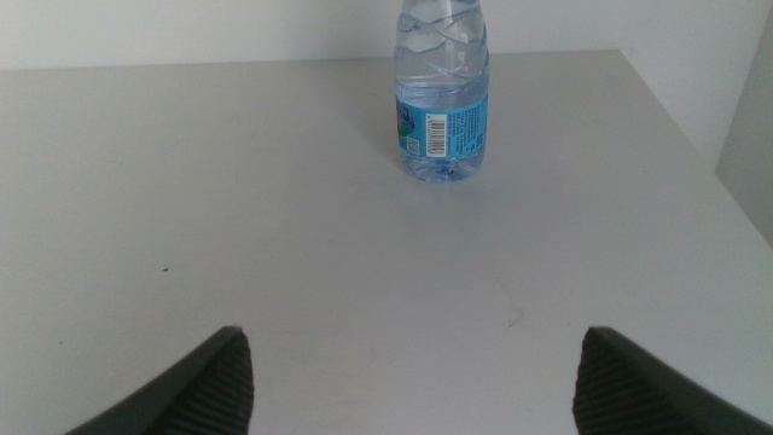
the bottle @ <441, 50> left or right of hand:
right
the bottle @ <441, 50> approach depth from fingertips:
27.1 cm
